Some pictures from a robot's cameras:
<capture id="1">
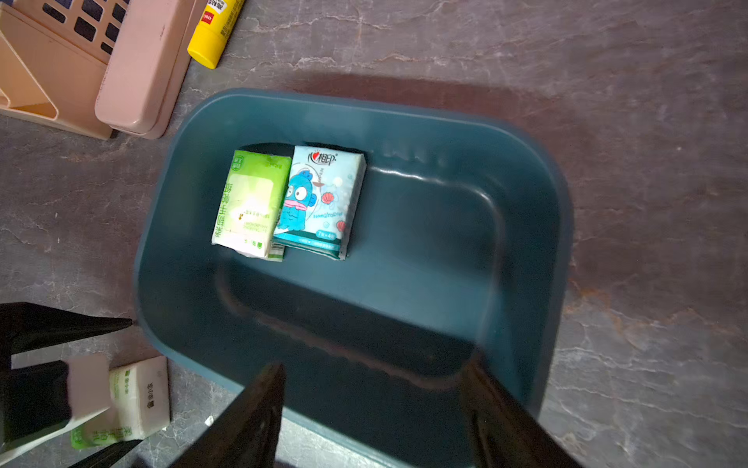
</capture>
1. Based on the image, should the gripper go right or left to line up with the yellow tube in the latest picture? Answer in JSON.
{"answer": "left"}
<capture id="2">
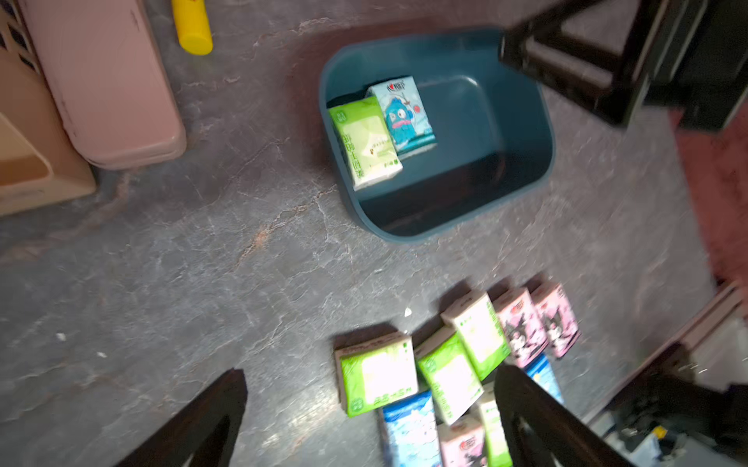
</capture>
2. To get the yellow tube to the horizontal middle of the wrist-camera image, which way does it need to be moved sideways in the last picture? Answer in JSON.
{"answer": "right"}
